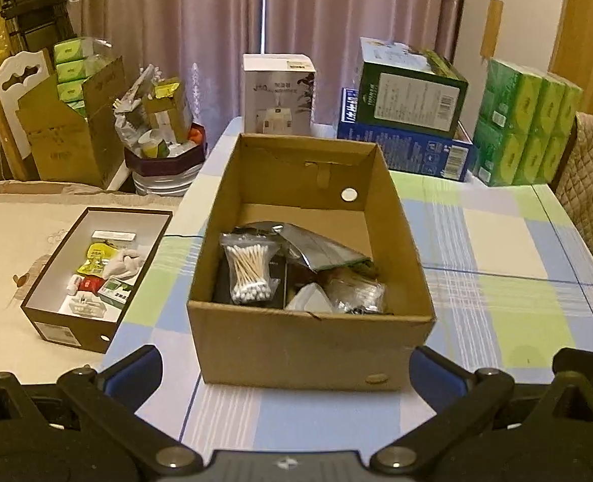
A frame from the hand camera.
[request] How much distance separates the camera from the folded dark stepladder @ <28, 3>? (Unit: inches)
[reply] 44.6 inches.
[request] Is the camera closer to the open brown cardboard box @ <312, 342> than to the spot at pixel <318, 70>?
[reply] Yes.
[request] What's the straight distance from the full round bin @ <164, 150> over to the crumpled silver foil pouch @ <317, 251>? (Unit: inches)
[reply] 37.6 inches.
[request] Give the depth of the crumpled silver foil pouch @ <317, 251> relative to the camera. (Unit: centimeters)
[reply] 41.8 centimeters.
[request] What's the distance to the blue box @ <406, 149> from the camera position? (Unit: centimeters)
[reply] 71.2 centimeters.
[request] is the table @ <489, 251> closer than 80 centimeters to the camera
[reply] Yes.
